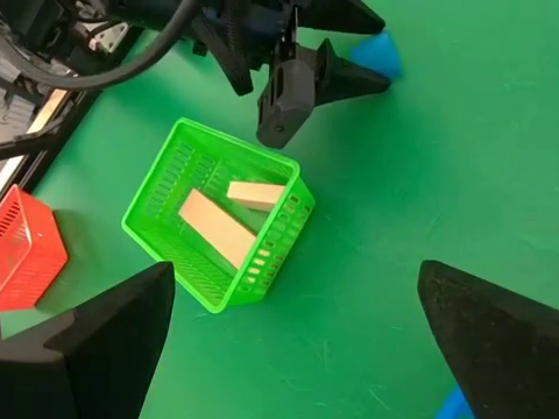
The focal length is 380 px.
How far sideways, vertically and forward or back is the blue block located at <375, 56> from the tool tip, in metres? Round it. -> 0.08 right / 0.07 up / 0.21 forward
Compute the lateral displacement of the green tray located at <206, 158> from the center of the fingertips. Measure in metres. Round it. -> 0.06 left
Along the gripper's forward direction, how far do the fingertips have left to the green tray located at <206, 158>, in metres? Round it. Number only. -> 0.25
